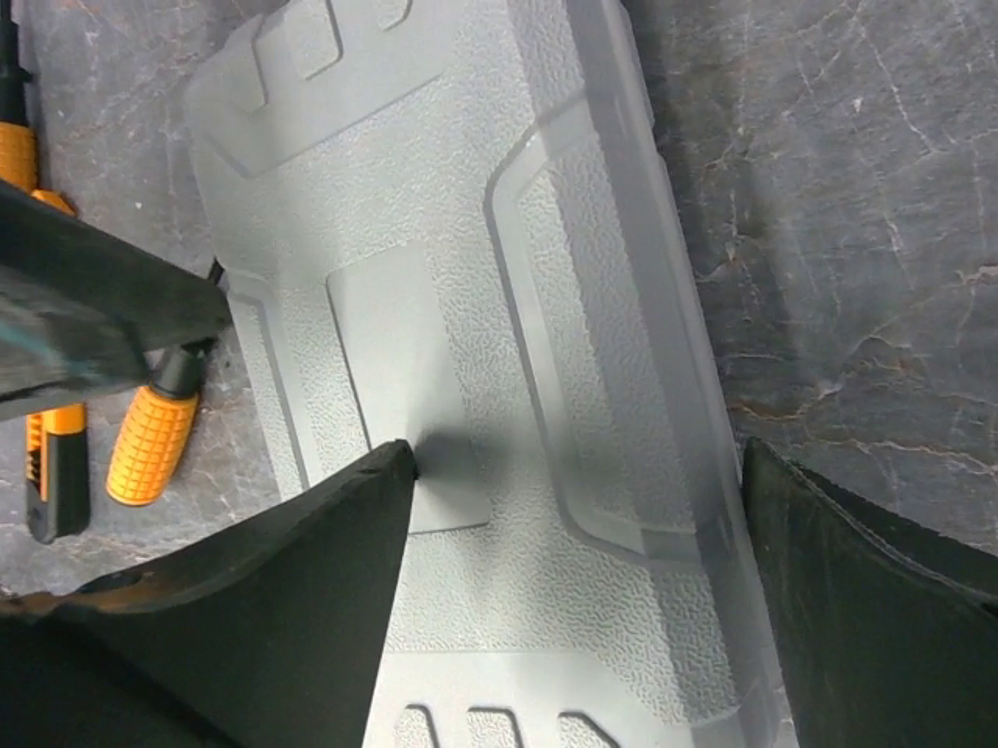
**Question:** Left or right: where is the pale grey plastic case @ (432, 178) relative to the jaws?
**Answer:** Left

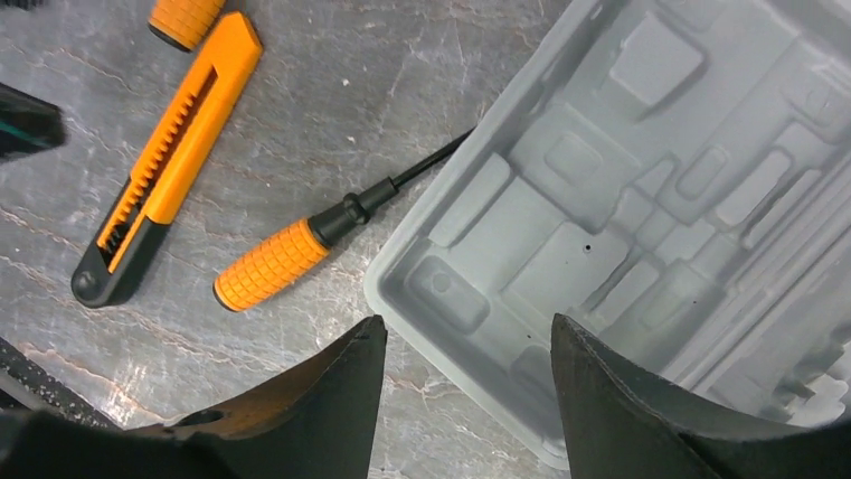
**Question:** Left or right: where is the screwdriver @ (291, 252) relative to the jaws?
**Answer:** Left

